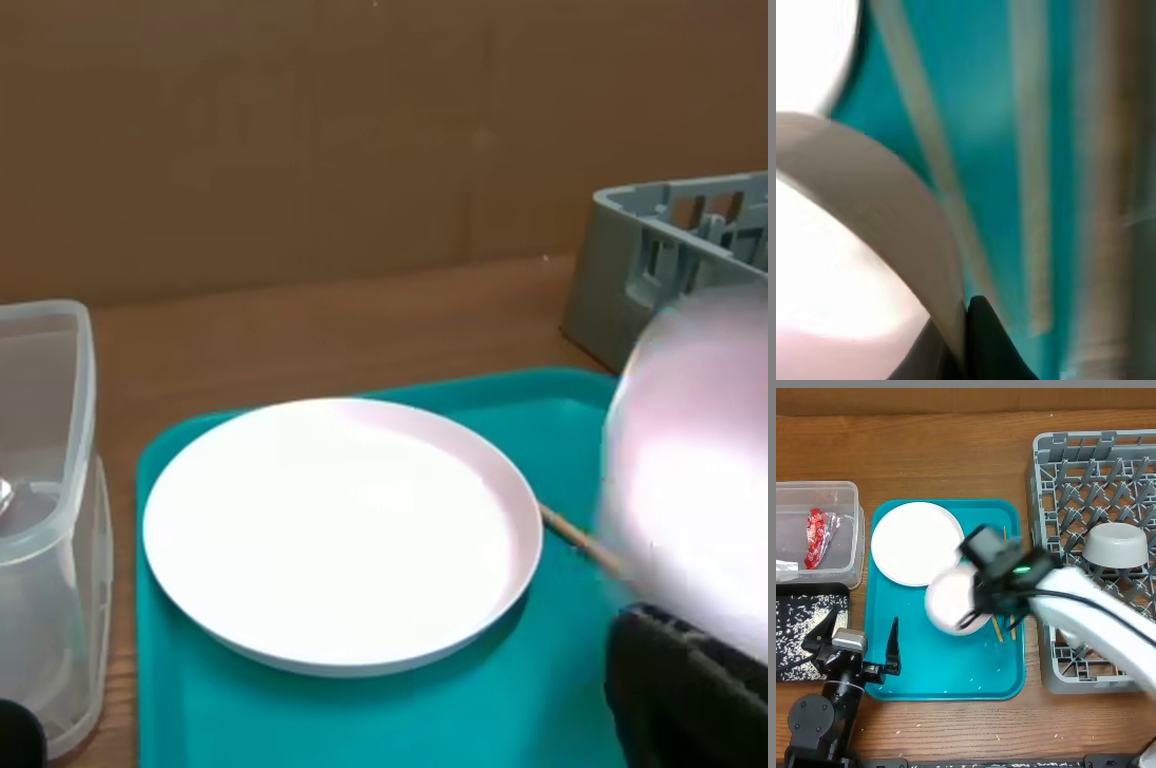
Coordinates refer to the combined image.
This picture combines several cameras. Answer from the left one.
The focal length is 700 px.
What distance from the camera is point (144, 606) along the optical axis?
0.280 metres

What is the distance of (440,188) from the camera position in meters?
0.626

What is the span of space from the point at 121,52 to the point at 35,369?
286 mm

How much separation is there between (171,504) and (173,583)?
5.3 centimetres

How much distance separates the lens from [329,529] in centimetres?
34.0

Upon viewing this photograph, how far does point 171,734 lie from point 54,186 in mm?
437

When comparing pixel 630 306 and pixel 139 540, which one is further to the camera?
pixel 630 306

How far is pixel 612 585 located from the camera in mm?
323

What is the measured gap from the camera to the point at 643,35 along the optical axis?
0.620 m

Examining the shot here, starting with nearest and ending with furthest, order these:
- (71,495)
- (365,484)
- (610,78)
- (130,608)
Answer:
1. (71,495)
2. (130,608)
3. (365,484)
4. (610,78)

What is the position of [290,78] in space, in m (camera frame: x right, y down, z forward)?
(-0.074, -0.239, 0.537)

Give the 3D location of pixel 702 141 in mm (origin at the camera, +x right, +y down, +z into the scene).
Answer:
(292, -225, 693)

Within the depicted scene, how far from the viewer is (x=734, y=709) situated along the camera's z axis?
0.251ft

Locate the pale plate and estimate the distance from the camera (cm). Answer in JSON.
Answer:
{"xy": [340, 531], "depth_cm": 33.9}

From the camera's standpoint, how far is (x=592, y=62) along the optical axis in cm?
61.7

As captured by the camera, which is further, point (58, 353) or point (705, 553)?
point (58, 353)

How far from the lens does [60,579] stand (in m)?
0.201

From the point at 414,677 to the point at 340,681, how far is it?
0.097 ft
